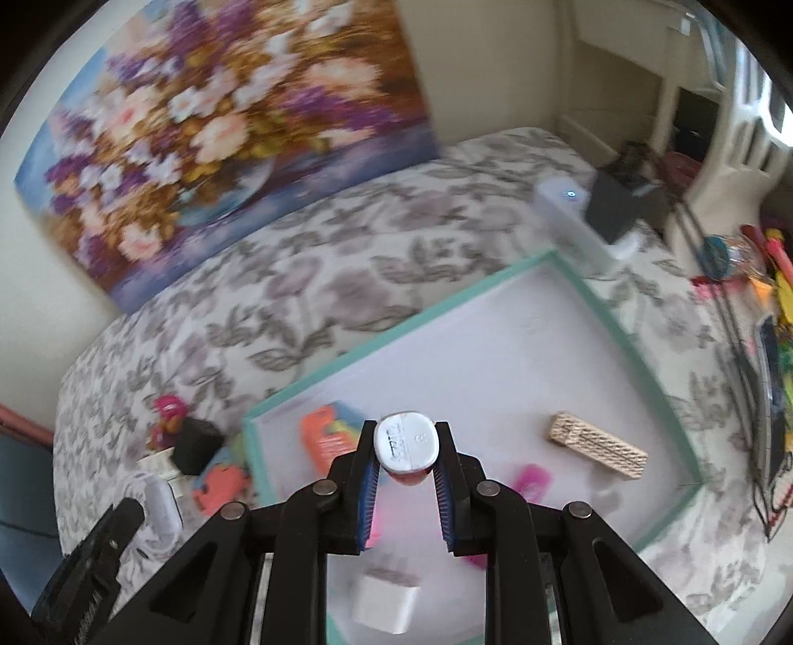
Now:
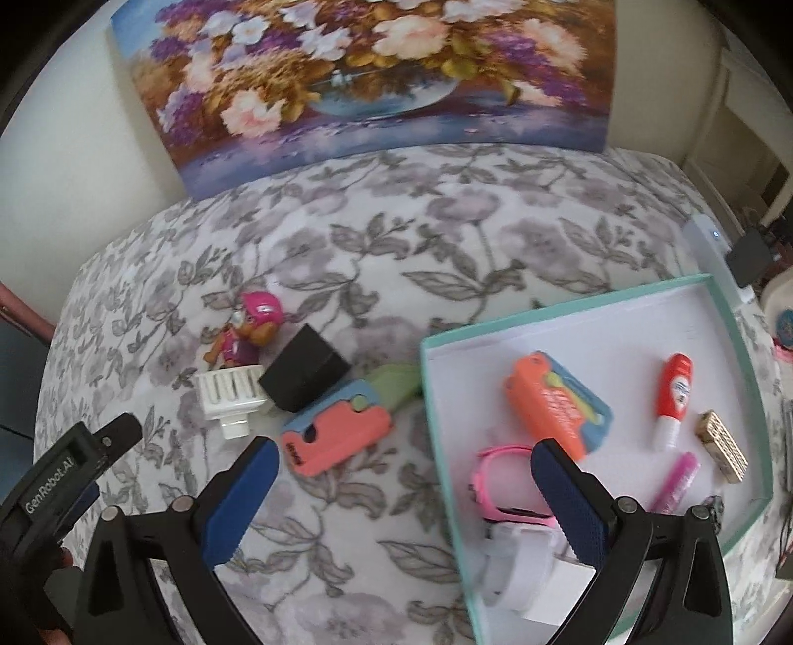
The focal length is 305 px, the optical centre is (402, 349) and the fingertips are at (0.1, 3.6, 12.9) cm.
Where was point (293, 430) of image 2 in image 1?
[197, 488]
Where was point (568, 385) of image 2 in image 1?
[353, 428]
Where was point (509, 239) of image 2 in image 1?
[324, 299]
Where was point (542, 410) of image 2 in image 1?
[318, 457]
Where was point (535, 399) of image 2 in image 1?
[314, 449]
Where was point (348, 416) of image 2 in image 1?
[219, 474]
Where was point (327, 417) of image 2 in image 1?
[211, 476]
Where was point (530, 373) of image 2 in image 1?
[313, 427]
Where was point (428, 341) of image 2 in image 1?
[248, 414]
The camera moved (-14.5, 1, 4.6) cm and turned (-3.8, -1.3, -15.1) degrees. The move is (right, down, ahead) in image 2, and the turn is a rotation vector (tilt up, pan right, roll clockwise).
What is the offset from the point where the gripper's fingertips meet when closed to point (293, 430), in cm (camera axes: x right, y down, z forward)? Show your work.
Match in image 1: (197, 488)
Lens distortion: too large to triangulate
Estimated depth: about 18.2 cm
Right of the camera: about -7.0 cm
Down from the camera: about 5.2 cm
Offset = (right, down, depth) - fingertips = (-7.0, 5.2, 18.2) - (0.1, 3.6, 12.9) = (-7.1, 1.6, 5.3) cm
If I closed now, would that point be between the fingertips? no
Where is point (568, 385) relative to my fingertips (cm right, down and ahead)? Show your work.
Match in image 1: (353, 428)
Lens distortion: too large to triangulate
Estimated depth: about 16.7 cm
Right of the camera: about 10.2 cm
Down from the camera: about 2.2 cm
Offset = (right, down, depth) - fingertips = (10.2, 2.2, 16.7) - (0.1, 3.6, 12.9) = (10.1, -1.4, 3.8) cm
If I closed now, would that point be between the fingertips? no
